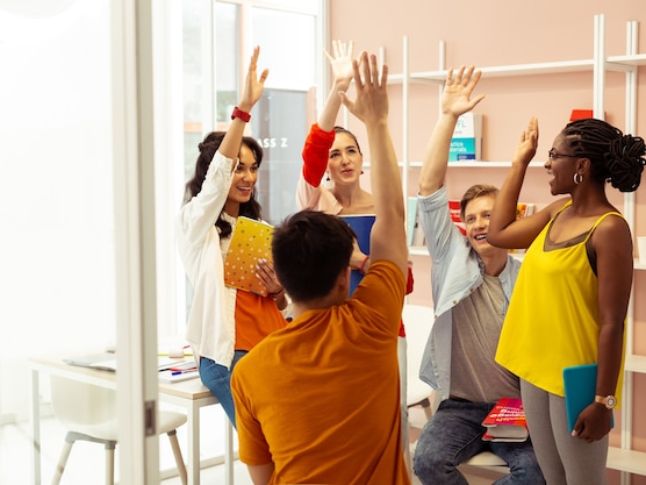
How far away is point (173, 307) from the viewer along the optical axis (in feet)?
16.5

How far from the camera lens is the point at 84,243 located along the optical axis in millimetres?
1857

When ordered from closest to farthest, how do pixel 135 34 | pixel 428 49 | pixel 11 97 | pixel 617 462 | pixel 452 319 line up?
pixel 135 34
pixel 11 97
pixel 452 319
pixel 617 462
pixel 428 49

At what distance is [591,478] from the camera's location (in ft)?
7.41

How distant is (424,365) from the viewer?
303cm

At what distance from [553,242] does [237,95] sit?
3.25 meters

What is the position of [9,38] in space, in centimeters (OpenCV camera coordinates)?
(-74, -48, 205)

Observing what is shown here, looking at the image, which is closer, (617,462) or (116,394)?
(116,394)

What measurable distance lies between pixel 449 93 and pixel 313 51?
2.97 meters

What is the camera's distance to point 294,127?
17.7 feet

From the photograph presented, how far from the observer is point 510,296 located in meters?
2.97

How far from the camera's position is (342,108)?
487 centimetres

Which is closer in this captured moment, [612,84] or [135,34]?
[135,34]

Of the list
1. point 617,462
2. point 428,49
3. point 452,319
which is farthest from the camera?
point 428,49

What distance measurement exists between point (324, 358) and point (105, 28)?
0.80m

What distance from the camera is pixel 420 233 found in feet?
14.5

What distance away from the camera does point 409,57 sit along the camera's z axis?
4.62 meters

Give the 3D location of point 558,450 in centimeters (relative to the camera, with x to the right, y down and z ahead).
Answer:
(63, 56, 231)

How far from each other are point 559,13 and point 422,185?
5.77 ft

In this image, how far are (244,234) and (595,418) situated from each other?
3.89 feet

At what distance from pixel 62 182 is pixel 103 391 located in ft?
1.53

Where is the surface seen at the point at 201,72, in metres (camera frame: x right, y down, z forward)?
(-0.70, -0.98, 4.98)

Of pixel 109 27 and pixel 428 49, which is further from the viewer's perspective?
pixel 428 49
